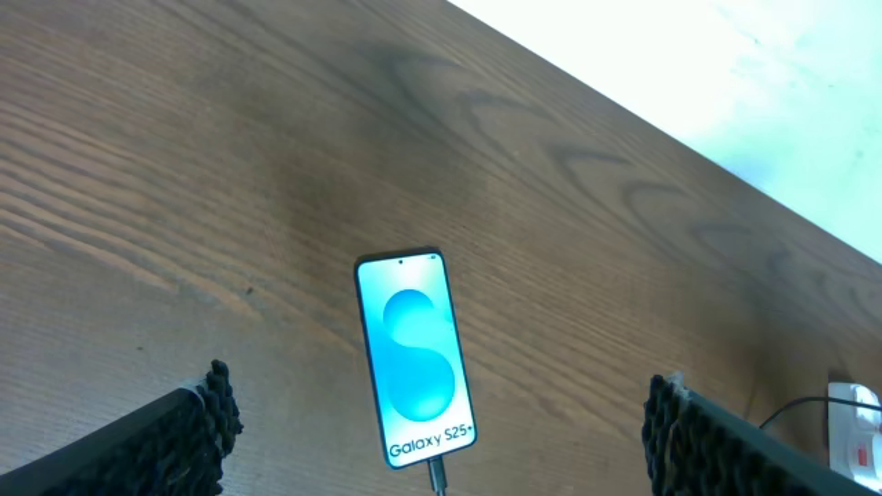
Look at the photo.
> Lateral shift needed to align the end effector with the phone at (x=405, y=302)? Roughly is fine.
Left: 3cm.
> Suppose you drive the end effector forward by 14cm. Would you still come up short of the phone at (x=405, y=302)?
Yes.
